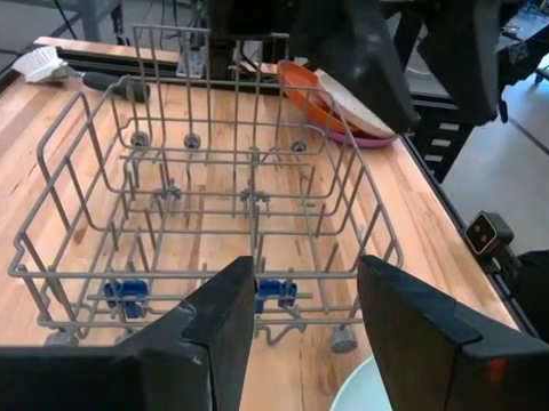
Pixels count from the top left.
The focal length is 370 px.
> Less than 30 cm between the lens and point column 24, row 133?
Nope.
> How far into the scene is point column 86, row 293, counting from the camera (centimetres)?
~36.2 cm.
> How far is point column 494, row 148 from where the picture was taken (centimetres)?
~247.5 cm.
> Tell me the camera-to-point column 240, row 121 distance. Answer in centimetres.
~61.2 cm.
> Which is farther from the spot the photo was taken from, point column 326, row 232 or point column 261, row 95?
Point column 261, row 95.
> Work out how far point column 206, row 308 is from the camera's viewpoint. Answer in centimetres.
~7.1 cm.
